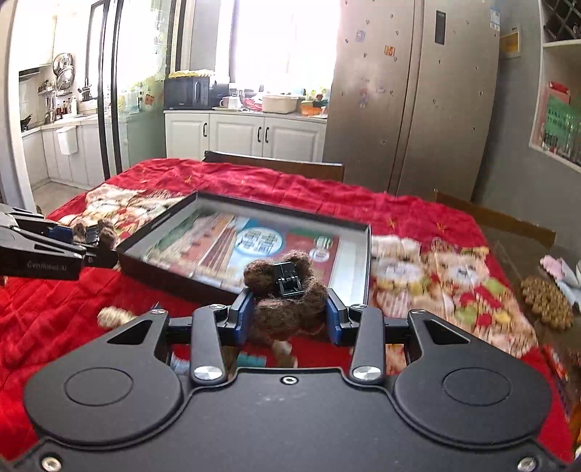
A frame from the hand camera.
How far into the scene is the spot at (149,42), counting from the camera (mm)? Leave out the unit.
1638
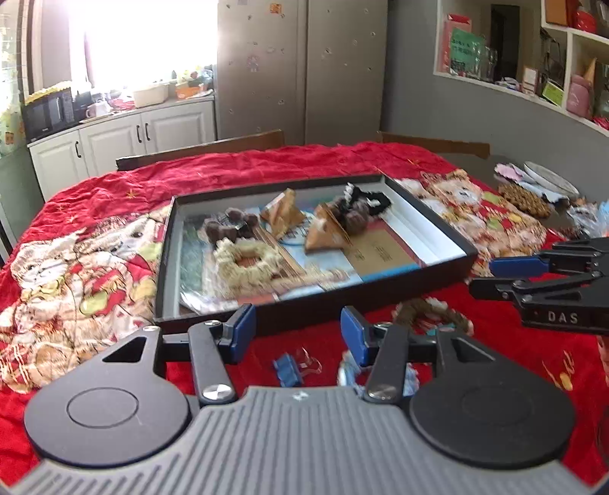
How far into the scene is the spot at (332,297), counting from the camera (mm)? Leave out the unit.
223
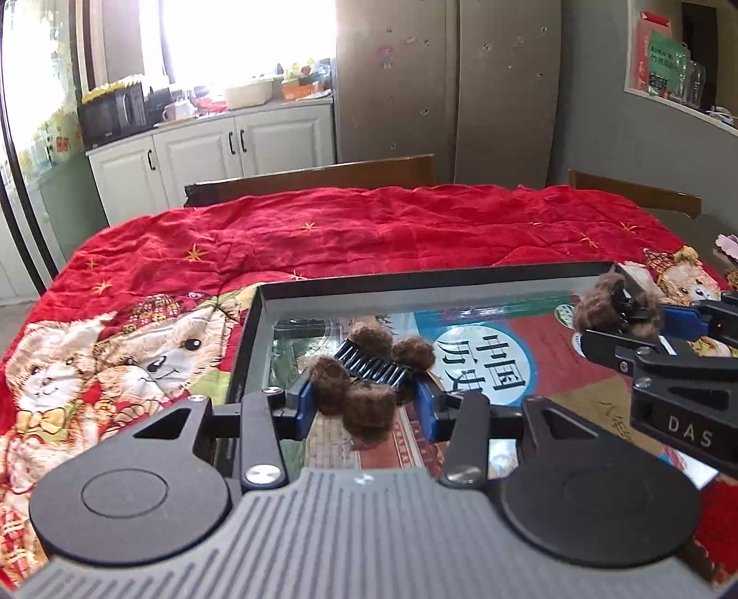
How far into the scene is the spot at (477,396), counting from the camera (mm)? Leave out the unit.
101
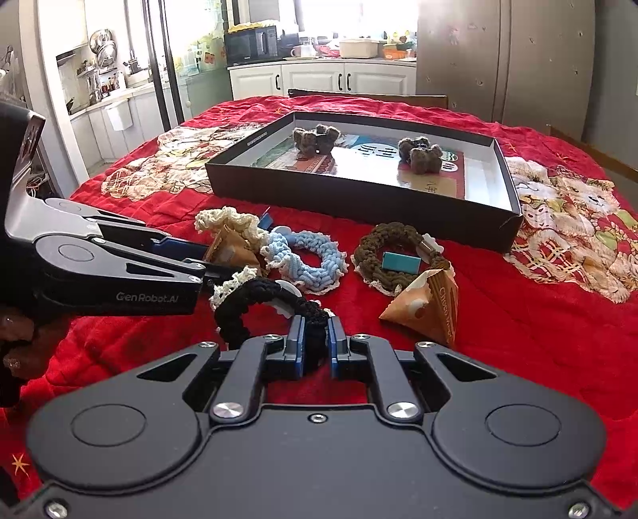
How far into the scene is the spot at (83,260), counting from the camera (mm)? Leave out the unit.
99
